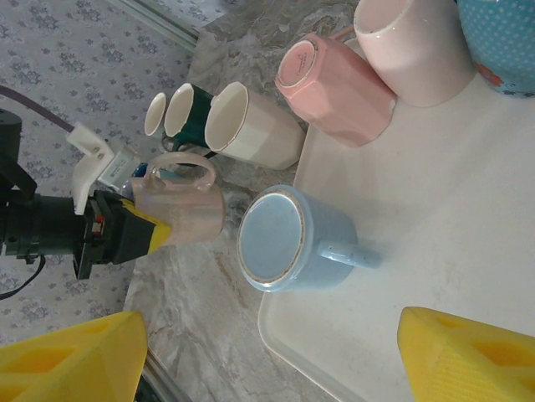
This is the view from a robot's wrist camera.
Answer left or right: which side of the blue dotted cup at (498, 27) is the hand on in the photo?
left

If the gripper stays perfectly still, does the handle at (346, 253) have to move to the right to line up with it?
no

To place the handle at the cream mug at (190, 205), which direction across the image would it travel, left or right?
left

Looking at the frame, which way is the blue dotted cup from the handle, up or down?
up

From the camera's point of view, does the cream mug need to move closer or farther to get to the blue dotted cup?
closer

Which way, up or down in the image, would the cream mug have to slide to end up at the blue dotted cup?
up

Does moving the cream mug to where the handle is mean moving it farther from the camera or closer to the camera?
closer

